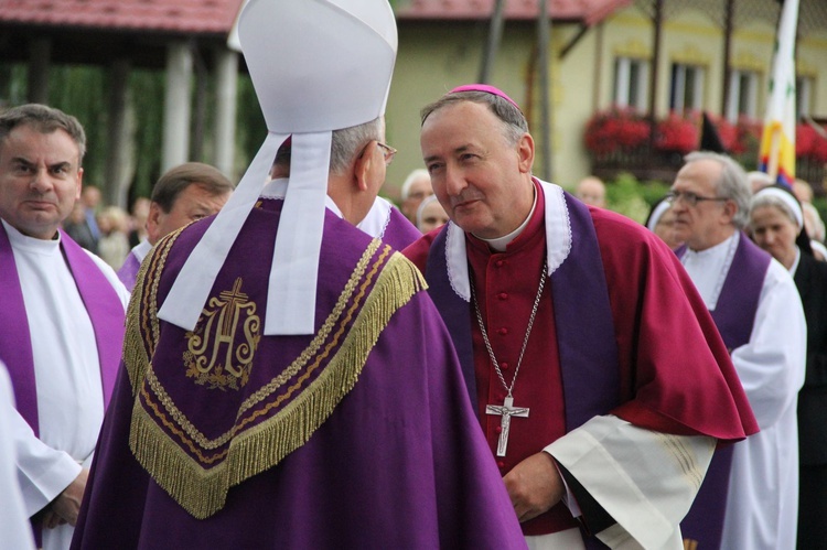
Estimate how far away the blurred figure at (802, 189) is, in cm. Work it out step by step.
Endpoints: (796, 178), (811, 203)
Real size: about 29.3 cm
Size in the image = sqrt((811 - 796)^2 + (203 - 178)^2) = 29 px
Focal length: about 1160 px
Distance = focal length * real size / size in the image = 1160 * 29.3 / 29 = 1172.0 cm
